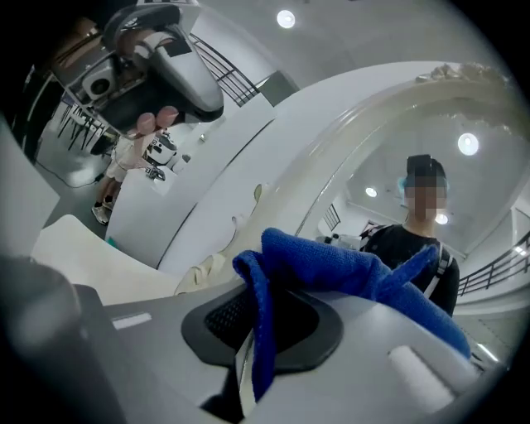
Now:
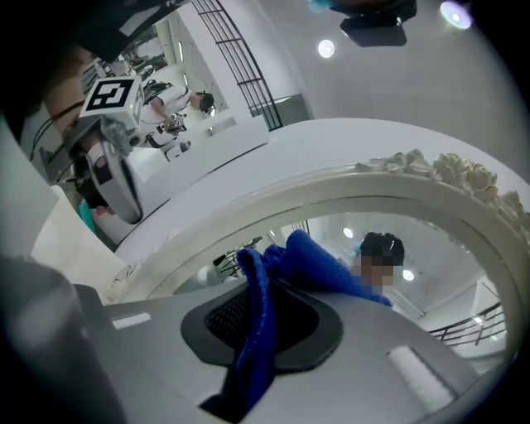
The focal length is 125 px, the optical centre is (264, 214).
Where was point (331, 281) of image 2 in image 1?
on the gripper
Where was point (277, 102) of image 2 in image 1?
[258, 86]
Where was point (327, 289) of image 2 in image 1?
on the gripper
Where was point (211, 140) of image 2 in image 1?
[219, 131]
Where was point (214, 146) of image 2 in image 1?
[224, 136]
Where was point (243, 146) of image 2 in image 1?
[252, 127]
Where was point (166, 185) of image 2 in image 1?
[189, 190]
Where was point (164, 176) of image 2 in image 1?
[184, 182]
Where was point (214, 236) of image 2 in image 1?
[337, 152]
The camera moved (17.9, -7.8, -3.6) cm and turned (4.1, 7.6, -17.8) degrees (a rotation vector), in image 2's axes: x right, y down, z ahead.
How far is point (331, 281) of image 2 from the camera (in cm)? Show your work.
Match in image 1: it moves with the camera, so can't triangulate
Depth ≈ 7.9 cm
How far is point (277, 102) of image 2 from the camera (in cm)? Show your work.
Match in image 1: (258, 86)
Lens distortion: too large to triangulate
Depth ≈ 292.4 cm
